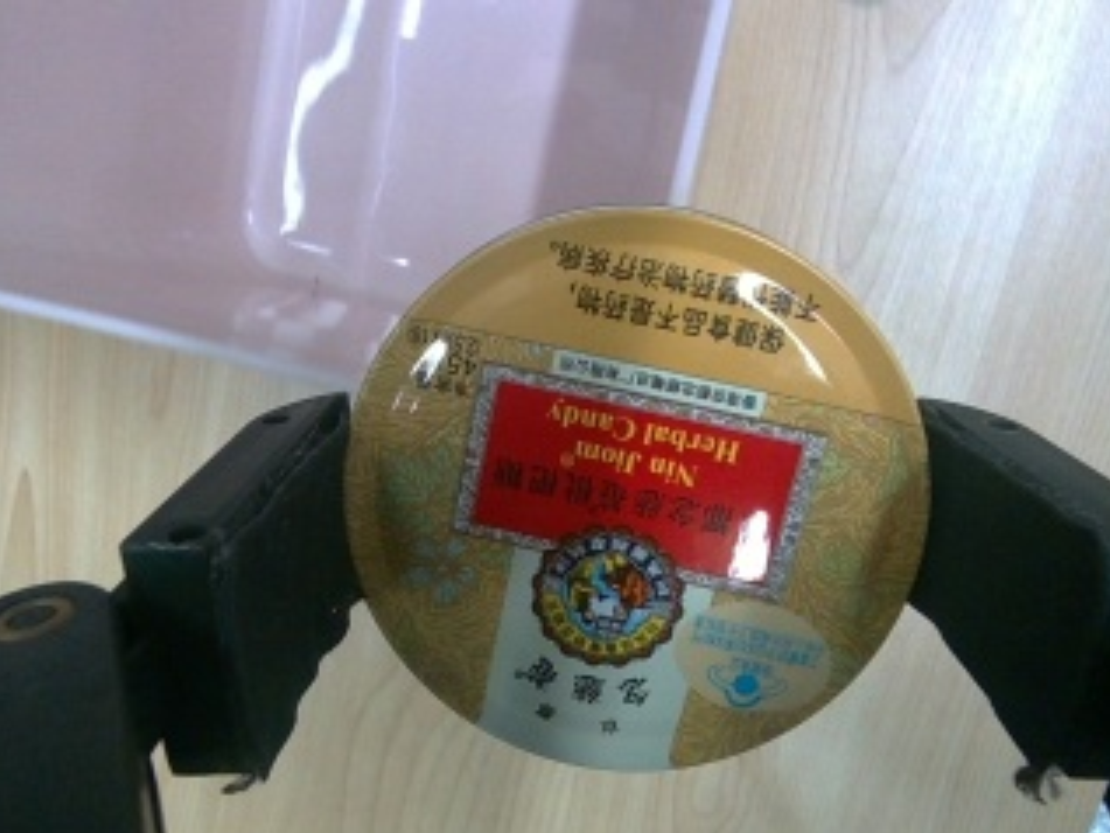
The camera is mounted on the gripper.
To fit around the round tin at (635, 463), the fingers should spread 7 centimetres.
